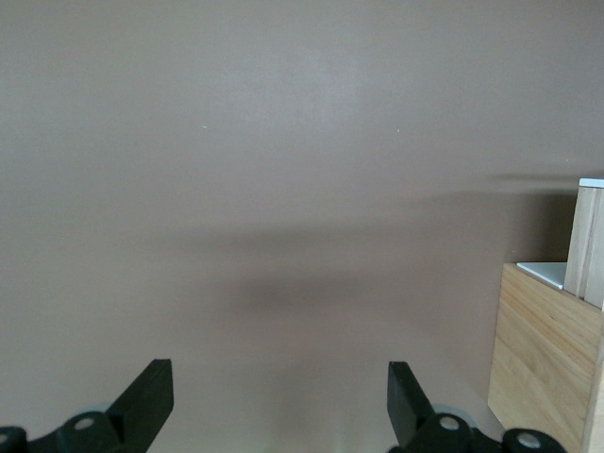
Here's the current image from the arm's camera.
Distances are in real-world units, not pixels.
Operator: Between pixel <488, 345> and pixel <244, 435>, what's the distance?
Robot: ~439 mm
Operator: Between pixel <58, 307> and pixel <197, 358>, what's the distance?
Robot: ~229 mm
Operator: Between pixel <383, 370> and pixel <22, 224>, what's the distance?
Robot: ~603 mm
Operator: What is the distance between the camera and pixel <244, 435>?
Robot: ~626 mm
